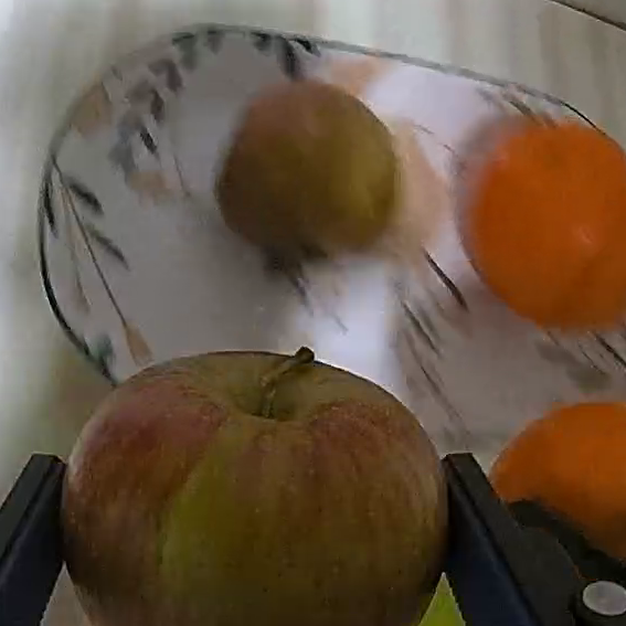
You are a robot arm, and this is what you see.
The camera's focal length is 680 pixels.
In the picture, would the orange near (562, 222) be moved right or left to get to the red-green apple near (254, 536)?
left
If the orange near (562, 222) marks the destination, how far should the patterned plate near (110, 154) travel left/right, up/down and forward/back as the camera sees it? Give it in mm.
right 164, then down 27, then back 26
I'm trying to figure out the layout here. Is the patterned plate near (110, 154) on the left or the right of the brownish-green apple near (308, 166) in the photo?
left
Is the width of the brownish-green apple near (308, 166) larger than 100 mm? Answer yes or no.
No
